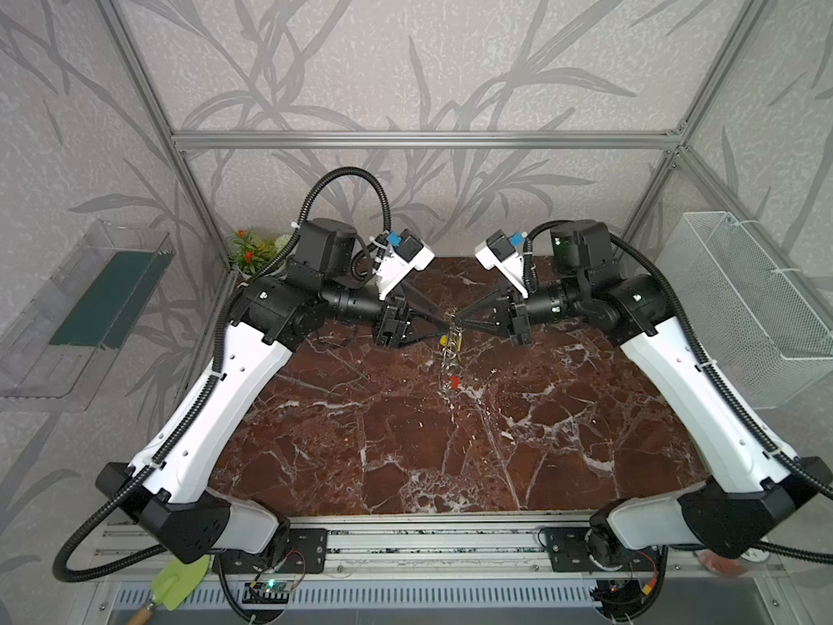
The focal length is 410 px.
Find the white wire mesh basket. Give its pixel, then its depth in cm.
(766, 340), 62.2 cm
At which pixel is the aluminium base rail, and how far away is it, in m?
(453, 558), 0.744 m
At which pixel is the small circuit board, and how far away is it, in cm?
(263, 592), 73.2 cm
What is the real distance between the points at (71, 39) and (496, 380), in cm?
105.6
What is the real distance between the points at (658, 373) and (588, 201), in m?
0.78
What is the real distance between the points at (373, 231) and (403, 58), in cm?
47.7
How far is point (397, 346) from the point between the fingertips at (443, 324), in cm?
8.4
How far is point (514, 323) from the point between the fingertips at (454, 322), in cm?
9.3
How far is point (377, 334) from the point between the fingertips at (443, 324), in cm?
11.0
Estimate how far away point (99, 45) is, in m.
0.76
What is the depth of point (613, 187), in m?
1.09
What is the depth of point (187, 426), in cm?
40.5
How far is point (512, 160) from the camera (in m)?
1.03
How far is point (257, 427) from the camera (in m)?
0.91
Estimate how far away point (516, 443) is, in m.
0.88
